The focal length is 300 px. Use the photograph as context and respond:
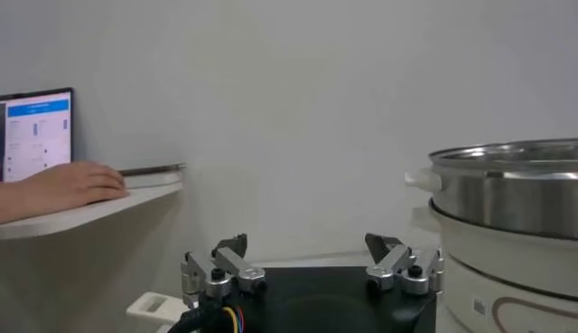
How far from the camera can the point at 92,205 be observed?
1.478 feet

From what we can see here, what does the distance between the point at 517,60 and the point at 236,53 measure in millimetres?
606

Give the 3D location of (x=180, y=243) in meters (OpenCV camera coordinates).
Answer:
(-0.272, 0.180, 0.742)

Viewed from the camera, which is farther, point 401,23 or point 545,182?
point 401,23

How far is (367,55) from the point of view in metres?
0.649

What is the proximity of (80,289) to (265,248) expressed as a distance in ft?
1.694

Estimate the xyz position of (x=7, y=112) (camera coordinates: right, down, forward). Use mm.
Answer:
(-686, -143, 721)

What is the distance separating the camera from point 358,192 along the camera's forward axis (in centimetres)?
68.4

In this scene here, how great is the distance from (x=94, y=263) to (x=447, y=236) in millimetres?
827

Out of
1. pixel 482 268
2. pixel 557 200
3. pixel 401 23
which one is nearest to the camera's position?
pixel 557 200

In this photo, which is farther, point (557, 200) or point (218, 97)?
point (218, 97)

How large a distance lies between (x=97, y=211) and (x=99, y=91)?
1.394ft

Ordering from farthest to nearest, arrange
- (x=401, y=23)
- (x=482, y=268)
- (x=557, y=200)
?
(x=401, y=23), (x=482, y=268), (x=557, y=200)

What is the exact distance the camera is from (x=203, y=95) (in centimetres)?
69.5

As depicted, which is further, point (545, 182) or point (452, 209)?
point (452, 209)

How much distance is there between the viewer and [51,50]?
2.364 feet

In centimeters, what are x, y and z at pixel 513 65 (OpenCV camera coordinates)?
(47.4, -22.3, 62.4)

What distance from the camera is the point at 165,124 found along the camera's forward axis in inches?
27.99

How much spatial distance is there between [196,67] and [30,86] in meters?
0.433

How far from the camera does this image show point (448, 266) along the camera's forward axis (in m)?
0.402

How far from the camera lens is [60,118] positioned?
2.329 feet

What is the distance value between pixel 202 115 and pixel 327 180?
12.94 inches

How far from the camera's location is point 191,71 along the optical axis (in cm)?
69.2
